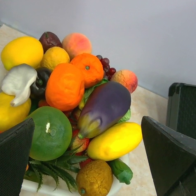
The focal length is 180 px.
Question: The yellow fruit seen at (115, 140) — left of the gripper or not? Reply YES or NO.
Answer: NO

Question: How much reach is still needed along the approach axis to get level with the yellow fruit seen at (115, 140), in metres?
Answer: 0.054 metres or so.

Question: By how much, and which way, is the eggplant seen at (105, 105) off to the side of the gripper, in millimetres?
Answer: 26 millimetres right or so.

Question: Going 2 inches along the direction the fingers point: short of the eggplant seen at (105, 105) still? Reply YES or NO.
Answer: YES

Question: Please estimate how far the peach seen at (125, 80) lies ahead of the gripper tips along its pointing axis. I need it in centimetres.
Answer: 21.5 centimetres or so.

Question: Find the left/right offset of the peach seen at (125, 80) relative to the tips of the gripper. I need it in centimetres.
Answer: From here, 8.4 centimetres right.

